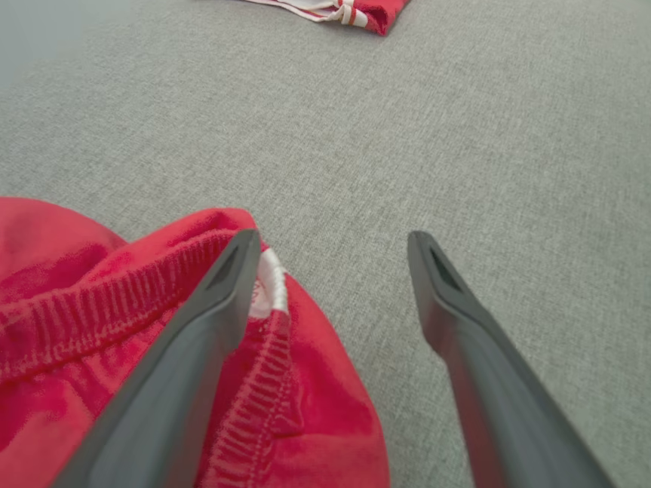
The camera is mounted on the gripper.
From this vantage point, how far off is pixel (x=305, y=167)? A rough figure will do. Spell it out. Eighteen centimetres.
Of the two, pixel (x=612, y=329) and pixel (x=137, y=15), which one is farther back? Pixel (x=137, y=15).
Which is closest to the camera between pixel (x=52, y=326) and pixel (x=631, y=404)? Pixel (x=52, y=326).
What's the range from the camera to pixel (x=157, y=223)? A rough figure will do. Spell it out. Seventeen centimetres.
